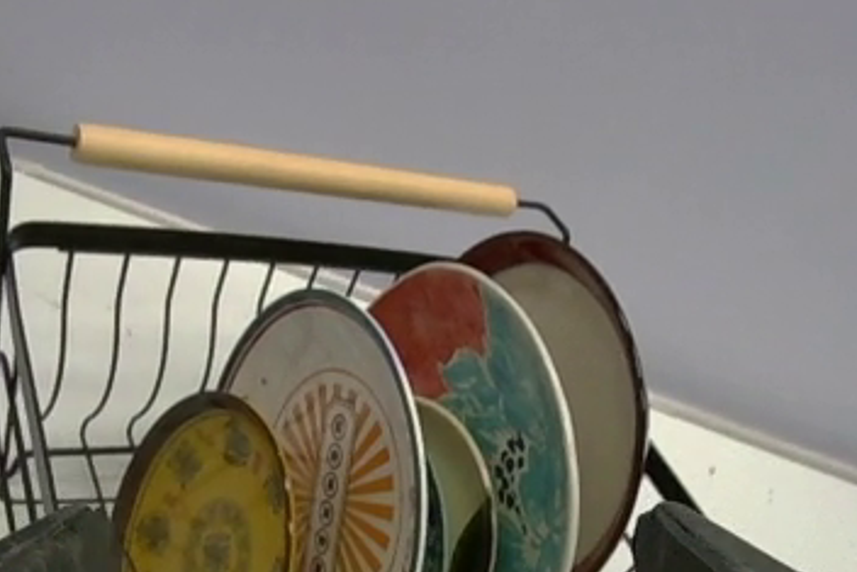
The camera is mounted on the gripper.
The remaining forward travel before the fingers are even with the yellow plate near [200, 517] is 16.8 cm.
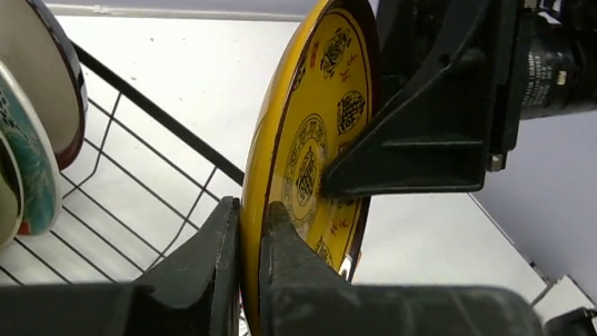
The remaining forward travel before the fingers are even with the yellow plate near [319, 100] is 5.2 cm.
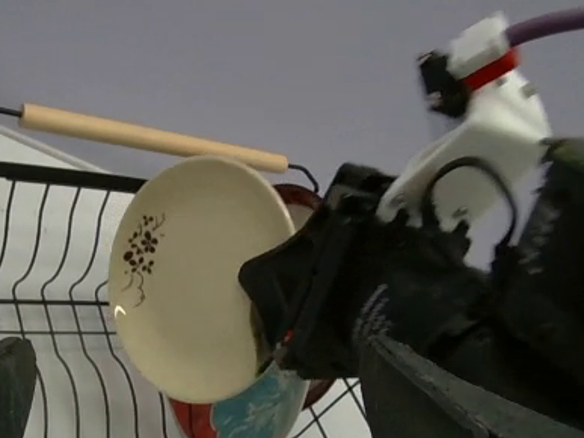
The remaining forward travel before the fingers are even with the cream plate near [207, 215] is 18.3 cm.
